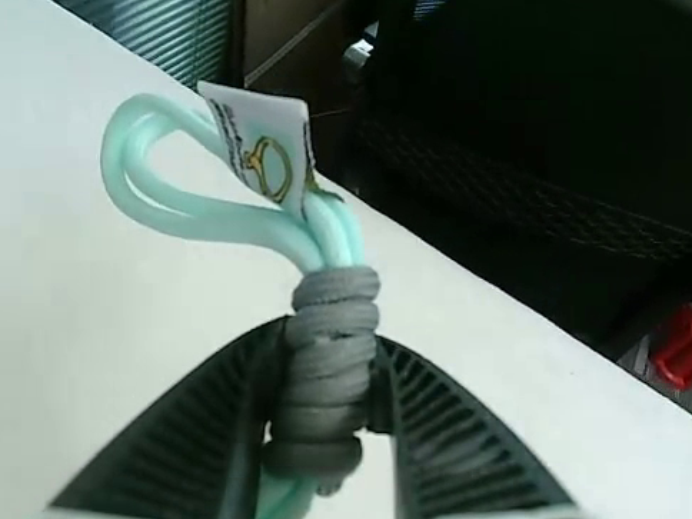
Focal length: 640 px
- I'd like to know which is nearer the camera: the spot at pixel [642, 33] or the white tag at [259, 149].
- The white tag at [259, 149] is closer.
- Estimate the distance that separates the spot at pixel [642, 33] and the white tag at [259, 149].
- It comes to 435 millimeters.
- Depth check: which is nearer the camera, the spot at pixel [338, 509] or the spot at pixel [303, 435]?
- The spot at pixel [303, 435], I think.
